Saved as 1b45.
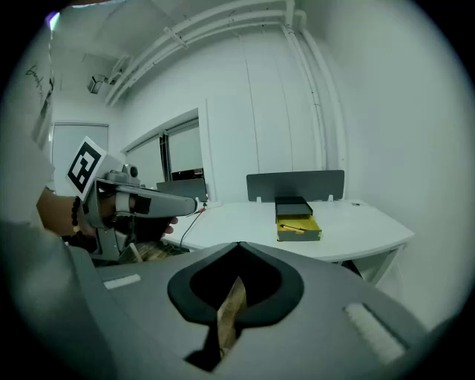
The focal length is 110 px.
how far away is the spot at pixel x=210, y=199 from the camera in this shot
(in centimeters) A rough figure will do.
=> That's 117 cm.
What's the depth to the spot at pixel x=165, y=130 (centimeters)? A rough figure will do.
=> The depth is 136 cm.
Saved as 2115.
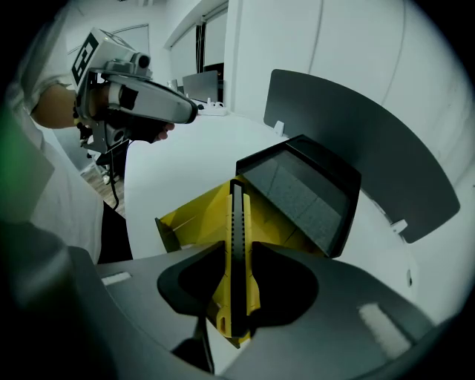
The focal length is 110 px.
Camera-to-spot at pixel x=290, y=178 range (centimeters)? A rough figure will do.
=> Its depth is about 20 cm.
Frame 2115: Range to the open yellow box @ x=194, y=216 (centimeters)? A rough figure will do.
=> About 19 cm from the camera.
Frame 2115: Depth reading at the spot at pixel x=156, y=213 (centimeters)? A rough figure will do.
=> Maybe 19 cm.
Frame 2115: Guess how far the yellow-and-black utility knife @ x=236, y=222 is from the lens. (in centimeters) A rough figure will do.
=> Somewhere near 12 cm.
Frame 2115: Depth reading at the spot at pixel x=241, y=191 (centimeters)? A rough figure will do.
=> I'd estimate 14 cm.
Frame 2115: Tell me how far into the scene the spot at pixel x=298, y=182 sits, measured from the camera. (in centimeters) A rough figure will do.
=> Around 19 cm.
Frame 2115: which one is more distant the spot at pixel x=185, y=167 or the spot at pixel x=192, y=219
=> That's the spot at pixel x=185, y=167.
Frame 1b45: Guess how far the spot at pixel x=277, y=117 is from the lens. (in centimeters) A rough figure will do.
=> Depth: 85 cm.
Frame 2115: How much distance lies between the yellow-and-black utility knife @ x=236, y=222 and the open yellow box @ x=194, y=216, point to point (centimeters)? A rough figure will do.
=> Estimated: 11 cm.
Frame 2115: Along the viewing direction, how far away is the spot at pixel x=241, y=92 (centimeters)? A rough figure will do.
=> 58 cm, roughly.
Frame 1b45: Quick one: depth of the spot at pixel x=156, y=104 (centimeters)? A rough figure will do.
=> Roughly 117 cm from the viewpoint.
